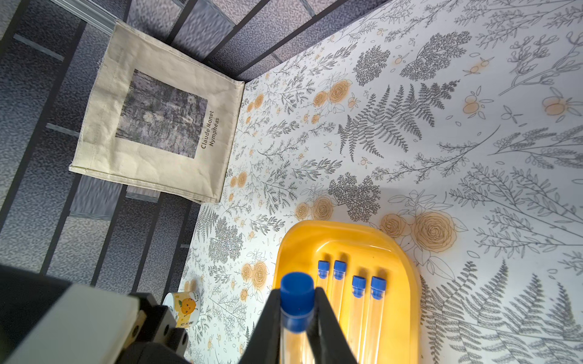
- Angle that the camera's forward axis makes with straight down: 47°
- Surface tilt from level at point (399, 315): 0°
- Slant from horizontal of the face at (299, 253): 81°
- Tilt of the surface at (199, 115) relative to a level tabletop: 74°
